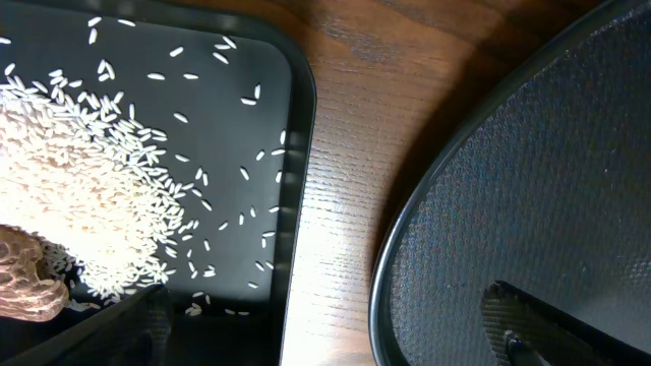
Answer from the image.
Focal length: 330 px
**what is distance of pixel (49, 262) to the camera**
17.8 centimeters, roughly.

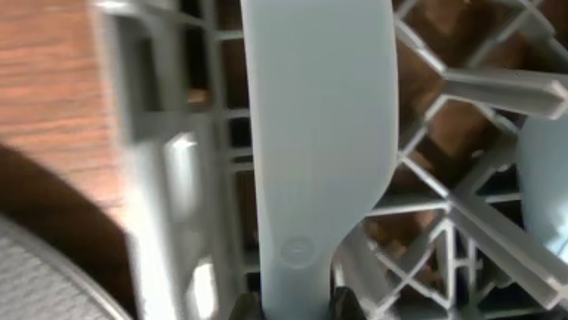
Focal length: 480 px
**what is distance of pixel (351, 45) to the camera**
8.5 centimeters, roughly.

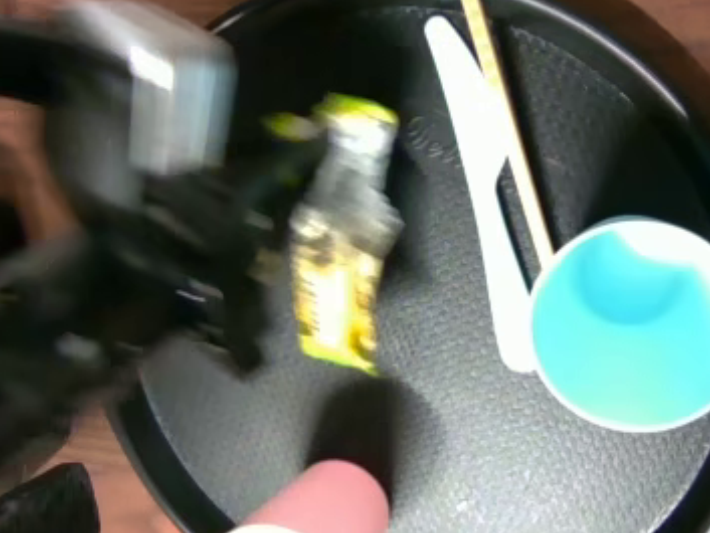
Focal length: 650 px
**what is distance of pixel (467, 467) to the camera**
34.4 centimeters, roughly.

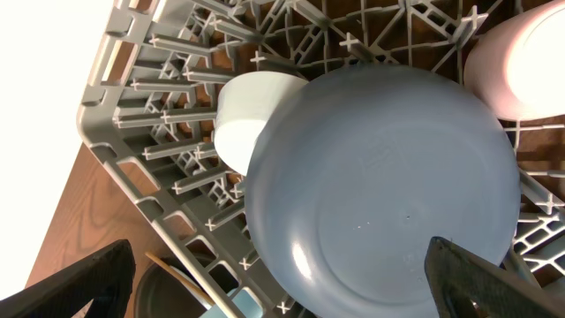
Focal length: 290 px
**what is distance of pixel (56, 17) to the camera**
34.9 centimeters, roughly.

